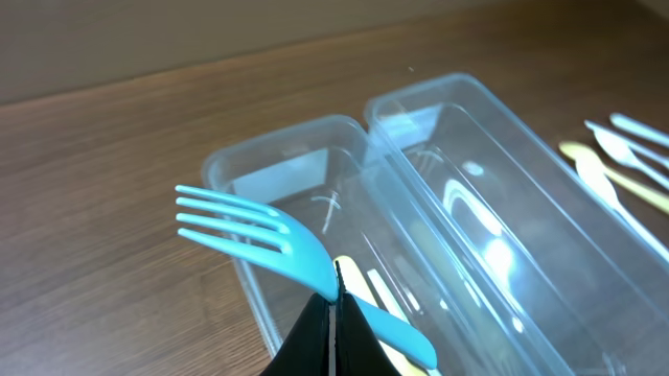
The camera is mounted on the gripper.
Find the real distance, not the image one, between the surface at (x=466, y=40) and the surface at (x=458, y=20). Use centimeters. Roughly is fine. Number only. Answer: 6
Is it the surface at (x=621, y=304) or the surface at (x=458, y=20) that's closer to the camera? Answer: surface at (x=621, y=304)
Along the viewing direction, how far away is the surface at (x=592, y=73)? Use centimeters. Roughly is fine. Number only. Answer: 53
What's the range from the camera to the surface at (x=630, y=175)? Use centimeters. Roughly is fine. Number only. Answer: 42
